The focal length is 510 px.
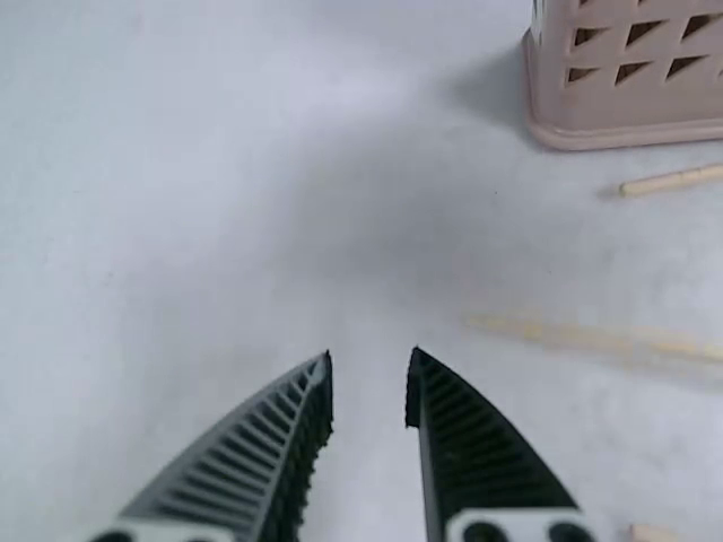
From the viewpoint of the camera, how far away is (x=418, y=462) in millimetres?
169

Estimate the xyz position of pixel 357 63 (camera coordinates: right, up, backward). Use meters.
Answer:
(-0.002, 0.096, -0.233)

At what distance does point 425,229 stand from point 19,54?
0.882 feet

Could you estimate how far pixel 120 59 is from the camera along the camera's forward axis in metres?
0.273

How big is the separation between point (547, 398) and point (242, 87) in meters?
0.192

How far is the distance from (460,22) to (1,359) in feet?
0.823

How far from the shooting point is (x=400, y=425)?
0.175 m

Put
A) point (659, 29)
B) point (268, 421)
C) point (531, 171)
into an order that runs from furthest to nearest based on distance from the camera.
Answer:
point (531, 171)
point (659, 29)
point (268, 421)

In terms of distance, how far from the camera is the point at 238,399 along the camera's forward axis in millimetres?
192

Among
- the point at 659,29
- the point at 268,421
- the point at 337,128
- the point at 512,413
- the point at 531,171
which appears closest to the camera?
the point at 268,421

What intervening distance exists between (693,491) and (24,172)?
1.029ft

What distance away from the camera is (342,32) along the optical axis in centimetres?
24.2

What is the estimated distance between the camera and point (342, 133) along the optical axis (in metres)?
0.222

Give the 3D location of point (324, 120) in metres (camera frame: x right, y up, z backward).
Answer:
(-0.017, 0.068, -0.227)

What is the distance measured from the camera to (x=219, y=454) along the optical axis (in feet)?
0.303

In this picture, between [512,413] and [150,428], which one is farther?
[150,428]

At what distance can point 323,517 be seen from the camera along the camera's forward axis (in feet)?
0.560

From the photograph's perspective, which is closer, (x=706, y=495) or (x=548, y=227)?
(x=706, y=495)

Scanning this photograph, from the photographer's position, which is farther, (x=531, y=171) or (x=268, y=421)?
(x=531, y=171)

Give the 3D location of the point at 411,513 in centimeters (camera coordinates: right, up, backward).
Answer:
(1.6, -7.7, -16.5)

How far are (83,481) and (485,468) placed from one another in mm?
172

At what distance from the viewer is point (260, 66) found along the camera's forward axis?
247 mm

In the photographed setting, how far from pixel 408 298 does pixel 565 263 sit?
0.186ft
